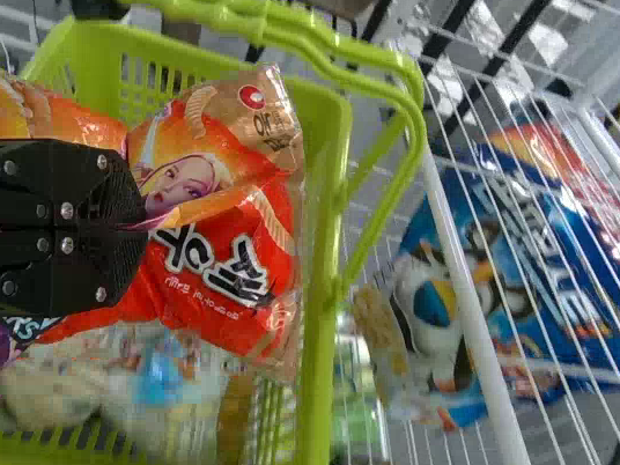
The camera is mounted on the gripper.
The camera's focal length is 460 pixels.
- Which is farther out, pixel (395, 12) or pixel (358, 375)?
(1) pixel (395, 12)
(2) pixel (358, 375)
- (2)
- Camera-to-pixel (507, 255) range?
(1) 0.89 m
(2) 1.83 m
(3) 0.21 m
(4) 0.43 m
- (4)
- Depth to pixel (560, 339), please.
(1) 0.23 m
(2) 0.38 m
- (2)
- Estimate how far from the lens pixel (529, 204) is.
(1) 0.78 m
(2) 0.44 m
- (2)
